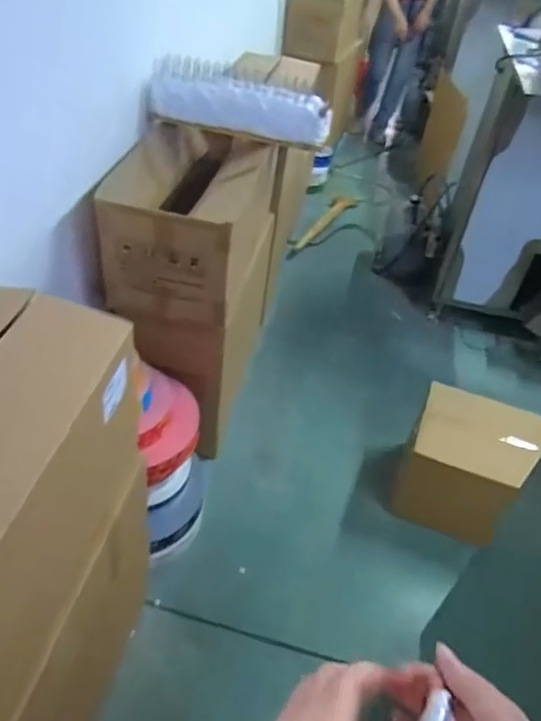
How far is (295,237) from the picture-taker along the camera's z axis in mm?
2749

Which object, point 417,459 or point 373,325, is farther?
point 373,325

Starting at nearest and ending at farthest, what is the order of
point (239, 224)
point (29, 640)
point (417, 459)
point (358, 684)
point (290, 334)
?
point (358, 684), point (29, 640), point (239, 224), point (417, 459), point (290, 334)

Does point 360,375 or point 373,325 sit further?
point 373,325

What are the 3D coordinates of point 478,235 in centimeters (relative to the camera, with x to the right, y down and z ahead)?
(84.3, -50.7, 219.5)

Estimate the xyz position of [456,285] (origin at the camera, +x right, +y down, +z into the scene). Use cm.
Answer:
(78.0, -31.2, 226.5)

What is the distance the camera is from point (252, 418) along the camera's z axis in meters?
1.848

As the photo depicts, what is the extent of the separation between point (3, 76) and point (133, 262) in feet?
1.492

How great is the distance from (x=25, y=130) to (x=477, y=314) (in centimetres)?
181.5

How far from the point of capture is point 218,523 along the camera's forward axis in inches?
59.92

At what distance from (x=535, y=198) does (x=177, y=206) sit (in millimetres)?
1311

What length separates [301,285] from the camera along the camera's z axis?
248.0 cm

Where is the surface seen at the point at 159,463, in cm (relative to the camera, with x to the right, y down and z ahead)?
(-26.3, 24.6, 128.5)

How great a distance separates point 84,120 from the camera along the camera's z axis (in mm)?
1379

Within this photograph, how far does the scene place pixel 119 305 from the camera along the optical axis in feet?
4.398

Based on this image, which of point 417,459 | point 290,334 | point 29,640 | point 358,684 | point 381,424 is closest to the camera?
point 358,684

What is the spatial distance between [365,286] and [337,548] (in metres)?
1.392

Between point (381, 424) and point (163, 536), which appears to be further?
point (381, 424)

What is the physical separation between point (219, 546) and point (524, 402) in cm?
141.6

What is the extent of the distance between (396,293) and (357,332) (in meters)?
0.461

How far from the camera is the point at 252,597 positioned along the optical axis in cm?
147.7

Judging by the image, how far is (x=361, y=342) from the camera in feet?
6.899

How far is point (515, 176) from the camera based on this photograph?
2.036 metres
